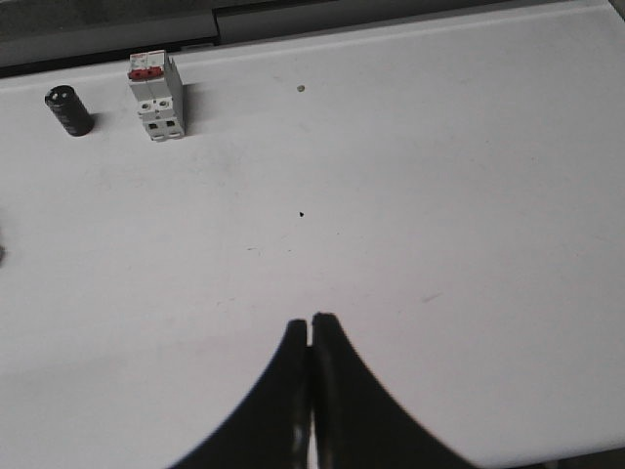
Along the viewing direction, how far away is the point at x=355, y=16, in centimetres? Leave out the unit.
58.4

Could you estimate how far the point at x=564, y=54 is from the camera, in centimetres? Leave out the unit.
54.2

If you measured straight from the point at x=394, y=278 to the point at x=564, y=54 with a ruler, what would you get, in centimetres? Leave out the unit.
34.4

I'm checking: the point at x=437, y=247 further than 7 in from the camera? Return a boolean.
True

